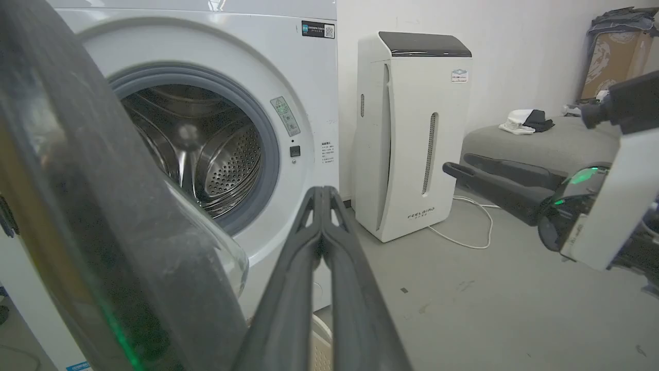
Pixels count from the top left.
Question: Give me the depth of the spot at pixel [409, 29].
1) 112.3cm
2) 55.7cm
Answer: 1)

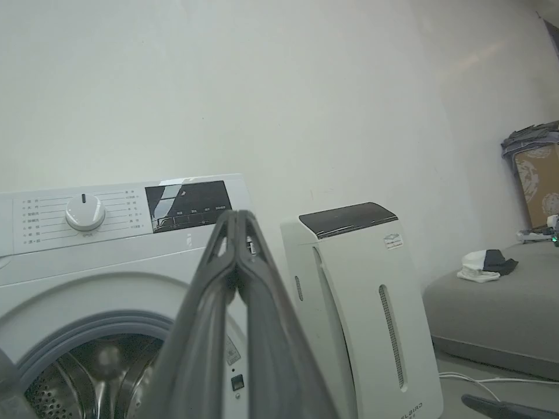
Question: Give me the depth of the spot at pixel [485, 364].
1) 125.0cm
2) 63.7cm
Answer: 1)

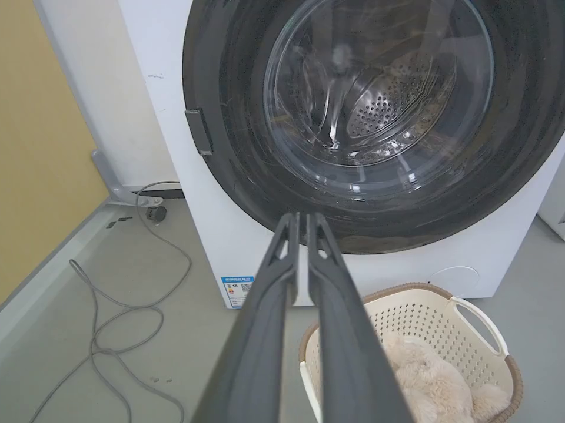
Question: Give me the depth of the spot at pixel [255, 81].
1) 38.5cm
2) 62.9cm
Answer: 1)

